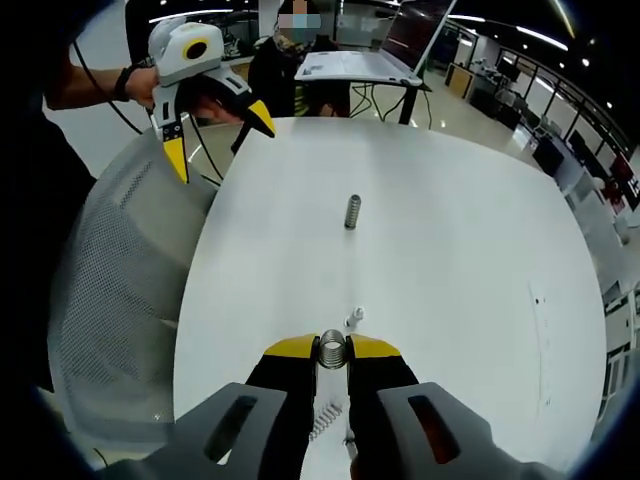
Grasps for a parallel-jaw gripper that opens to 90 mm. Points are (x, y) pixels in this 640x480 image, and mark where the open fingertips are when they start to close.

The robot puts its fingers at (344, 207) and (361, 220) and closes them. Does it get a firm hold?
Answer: Yes

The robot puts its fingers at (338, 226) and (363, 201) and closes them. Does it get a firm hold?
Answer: Yes

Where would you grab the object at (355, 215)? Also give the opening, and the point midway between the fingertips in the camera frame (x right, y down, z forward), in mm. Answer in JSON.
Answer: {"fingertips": [[340, 227], [362, 201]], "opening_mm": 56, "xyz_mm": [32, -40, 272]}

